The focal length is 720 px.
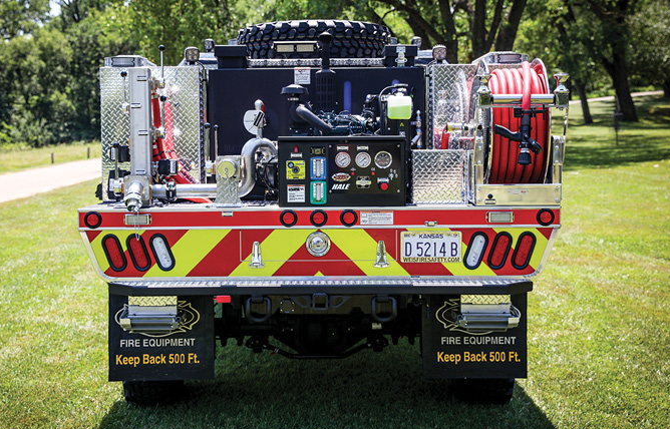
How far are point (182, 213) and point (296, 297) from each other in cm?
79

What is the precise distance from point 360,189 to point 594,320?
3.95 m

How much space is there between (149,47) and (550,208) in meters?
19.5

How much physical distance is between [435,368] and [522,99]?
1647 millimetres

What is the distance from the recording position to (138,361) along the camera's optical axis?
4.29 meters

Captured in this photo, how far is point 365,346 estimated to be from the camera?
456 cm

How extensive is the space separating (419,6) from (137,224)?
20728mm

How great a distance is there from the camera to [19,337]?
6.51 metres

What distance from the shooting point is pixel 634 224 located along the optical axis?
1259 centimetres

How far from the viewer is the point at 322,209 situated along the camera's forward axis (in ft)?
13.2

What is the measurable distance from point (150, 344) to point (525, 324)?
2227 millimetres

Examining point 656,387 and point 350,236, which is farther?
point 656,387

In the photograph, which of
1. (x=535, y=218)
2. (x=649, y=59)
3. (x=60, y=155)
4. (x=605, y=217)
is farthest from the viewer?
(x=649, y=59)

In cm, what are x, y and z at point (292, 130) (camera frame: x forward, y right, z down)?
(510, -30, -59)

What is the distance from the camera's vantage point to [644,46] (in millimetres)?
44354

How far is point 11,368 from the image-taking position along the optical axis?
5650mm

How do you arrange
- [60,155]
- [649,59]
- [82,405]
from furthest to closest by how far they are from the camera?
1. [649,59]
2. [60,155]
3. [82,405]

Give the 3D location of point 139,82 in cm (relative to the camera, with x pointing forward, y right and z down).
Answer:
(407, -110, -75)

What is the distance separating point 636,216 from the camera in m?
13.4

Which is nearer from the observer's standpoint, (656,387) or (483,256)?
(483,256)

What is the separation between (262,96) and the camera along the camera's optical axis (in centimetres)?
533

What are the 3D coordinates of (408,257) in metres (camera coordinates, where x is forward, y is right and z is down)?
(4.06, 0.41, 0.24)

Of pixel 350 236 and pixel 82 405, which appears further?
pixel 82 405
